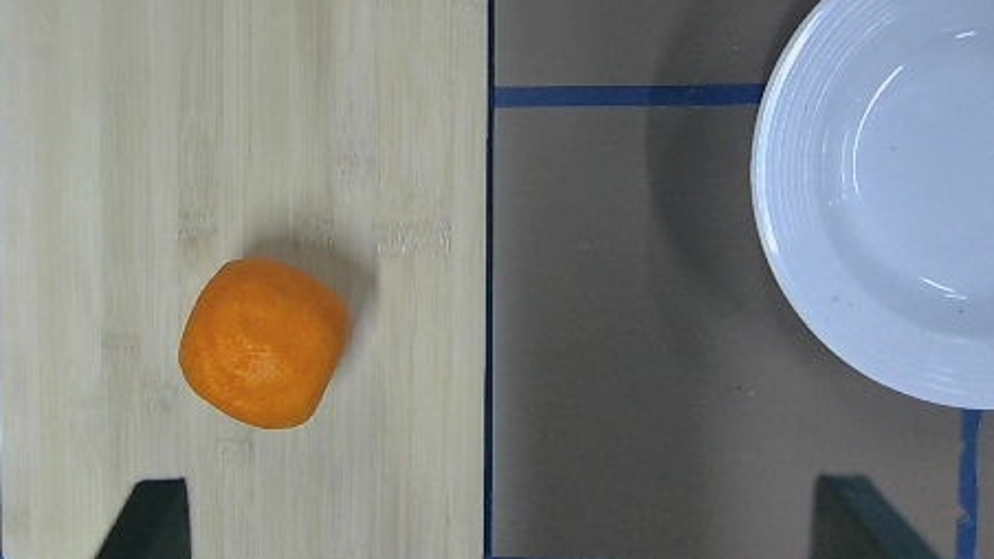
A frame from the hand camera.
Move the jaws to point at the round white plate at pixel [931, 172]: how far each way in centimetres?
right by 23.4; up by 0.3
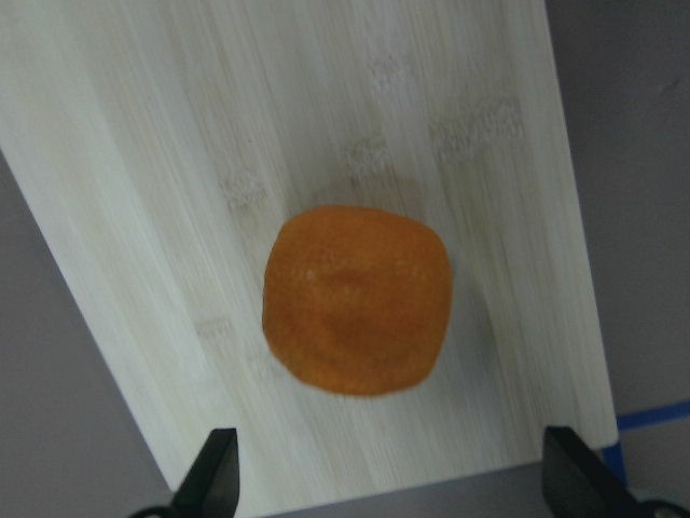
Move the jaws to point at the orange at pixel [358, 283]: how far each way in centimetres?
left by 0.9; up by 4.9
